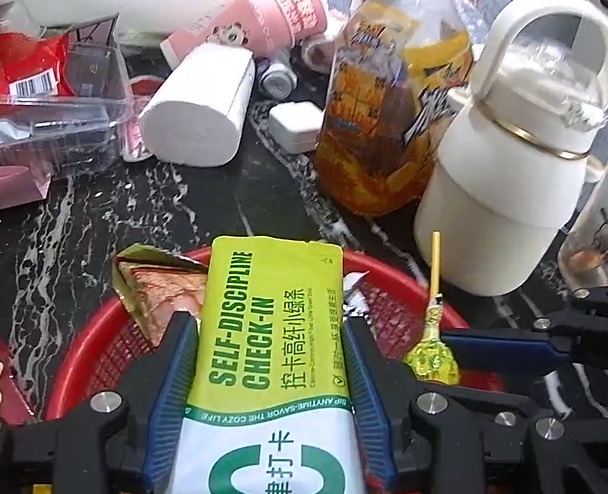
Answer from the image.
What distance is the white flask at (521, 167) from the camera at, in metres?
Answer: 0.193 m.
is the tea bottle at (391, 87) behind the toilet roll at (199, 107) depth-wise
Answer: No.
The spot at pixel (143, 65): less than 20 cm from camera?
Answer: No.
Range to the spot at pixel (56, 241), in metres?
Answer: 0.244 m.
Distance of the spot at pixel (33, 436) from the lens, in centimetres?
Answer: 6.4 cm.
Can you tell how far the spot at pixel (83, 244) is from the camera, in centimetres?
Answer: 24.7 cm.
